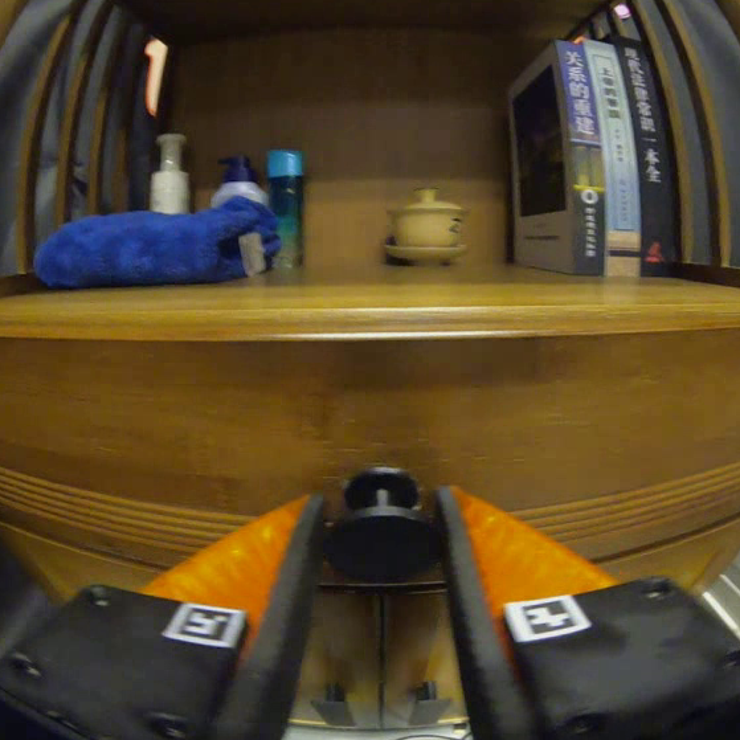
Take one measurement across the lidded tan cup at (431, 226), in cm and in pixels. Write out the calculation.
True size ≈ 7.5 cm
Opposite edges: (389, 226), (462, 226)
Size in the image = 462 - 389 = 73 px
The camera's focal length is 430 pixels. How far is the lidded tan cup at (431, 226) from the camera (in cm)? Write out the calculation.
Depth = focal length * true size / size in the image = 430 * 7.5 / 73 = 44.2 cm
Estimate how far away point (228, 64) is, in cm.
46.3
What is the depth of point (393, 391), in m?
0.157
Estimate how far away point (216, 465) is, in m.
0.159
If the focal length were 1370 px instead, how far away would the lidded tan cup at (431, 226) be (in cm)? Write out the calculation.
Depth = focal length * true size / size in the image = 1370 * 7.5 / 73 = 140.8 cm
